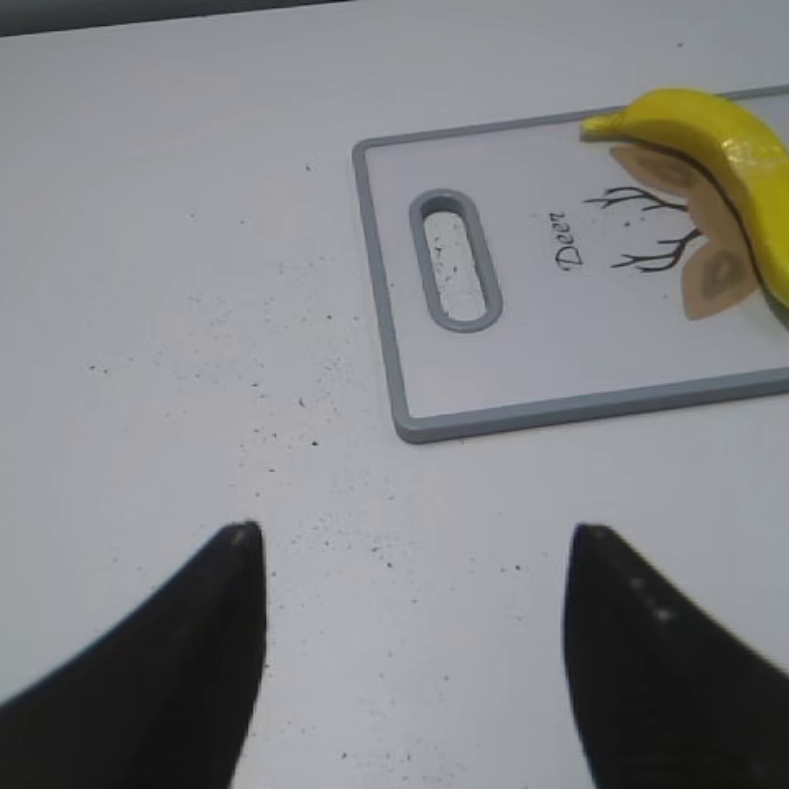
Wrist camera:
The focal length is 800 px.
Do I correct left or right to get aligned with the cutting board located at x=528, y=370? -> Right
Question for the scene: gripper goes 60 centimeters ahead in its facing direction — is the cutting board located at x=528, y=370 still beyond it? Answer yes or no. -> No
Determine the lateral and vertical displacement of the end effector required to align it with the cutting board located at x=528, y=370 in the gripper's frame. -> 6.0 centimeters to the right, 6.8 centimeters down
